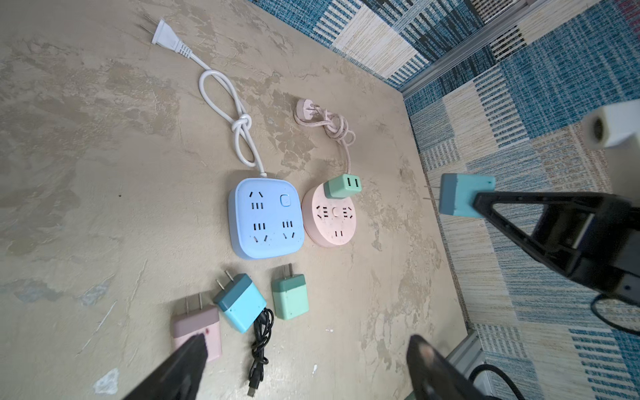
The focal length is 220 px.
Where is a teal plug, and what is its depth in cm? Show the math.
Position in the image: (287, 288)
Opposite edges: (272, 293), (306, 288)
Span in the image = sqrt((306 - 272)^2 + (293 - 288)^2) = 34 px
Real span ≈ 4.5 cm
Distance = focal length * real span / span in the image = 220 * 4.5 / 34 = 29.1 cm
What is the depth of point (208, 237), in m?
0.270
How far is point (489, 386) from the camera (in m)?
0.594
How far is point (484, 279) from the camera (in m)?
0.617
